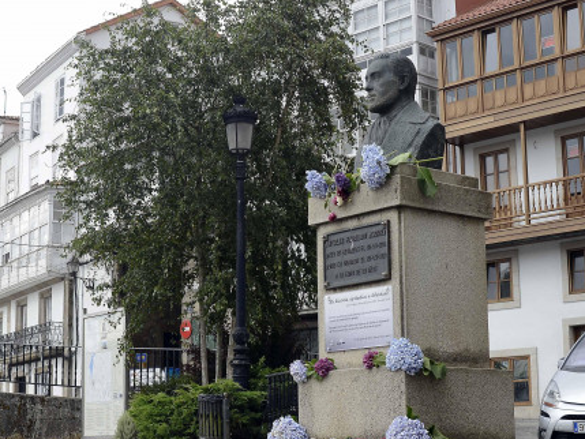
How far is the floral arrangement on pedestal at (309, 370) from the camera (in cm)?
609.8
